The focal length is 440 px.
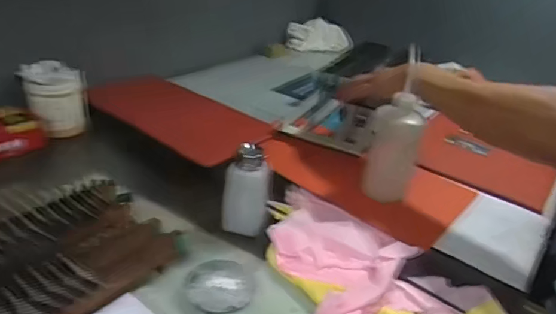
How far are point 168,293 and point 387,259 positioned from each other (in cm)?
27.4

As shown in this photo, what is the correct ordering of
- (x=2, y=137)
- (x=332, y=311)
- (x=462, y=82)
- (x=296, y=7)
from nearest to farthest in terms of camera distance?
(x=332, y=311)
(x=462, y=82)
(x=2, y=137)
(x=296, y=7)

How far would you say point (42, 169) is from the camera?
0.80 metres

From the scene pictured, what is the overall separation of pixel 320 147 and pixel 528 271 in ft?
1.30

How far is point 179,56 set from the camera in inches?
64.16

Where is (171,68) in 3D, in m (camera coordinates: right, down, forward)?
(-0.394, -0.328, 1.641)

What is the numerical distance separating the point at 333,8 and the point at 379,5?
0.16m

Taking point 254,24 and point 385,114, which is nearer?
point 385,114

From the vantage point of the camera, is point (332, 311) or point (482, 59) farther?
point (482, 59)

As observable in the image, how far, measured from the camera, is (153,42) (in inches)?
62.58

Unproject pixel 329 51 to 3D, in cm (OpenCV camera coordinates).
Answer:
(17.2, -35.3, 148.6)

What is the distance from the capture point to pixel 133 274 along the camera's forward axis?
516 millimetres

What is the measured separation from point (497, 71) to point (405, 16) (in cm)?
32.7

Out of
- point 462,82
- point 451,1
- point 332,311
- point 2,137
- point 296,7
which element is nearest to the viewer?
point 332,311

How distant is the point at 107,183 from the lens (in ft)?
2.07

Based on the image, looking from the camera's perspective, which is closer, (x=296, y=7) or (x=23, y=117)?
(x=23, y=117)

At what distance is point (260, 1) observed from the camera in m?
1.55

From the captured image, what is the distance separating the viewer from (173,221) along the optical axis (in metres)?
0.65

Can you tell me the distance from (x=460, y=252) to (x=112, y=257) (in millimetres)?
459

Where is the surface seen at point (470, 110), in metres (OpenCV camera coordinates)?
(0.270, -0.065, 0.617)

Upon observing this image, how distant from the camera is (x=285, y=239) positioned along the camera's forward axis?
0.61m

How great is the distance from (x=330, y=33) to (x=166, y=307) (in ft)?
3.90

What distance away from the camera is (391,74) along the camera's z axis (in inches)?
29.23
